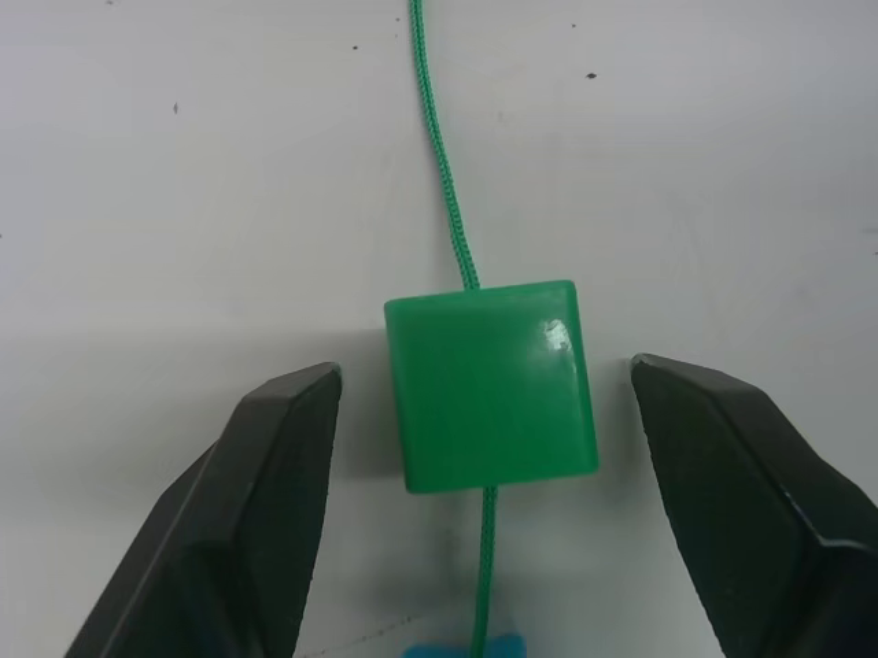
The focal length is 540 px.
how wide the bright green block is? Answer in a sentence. In reality, the bright green block is 29 millimeters wide.
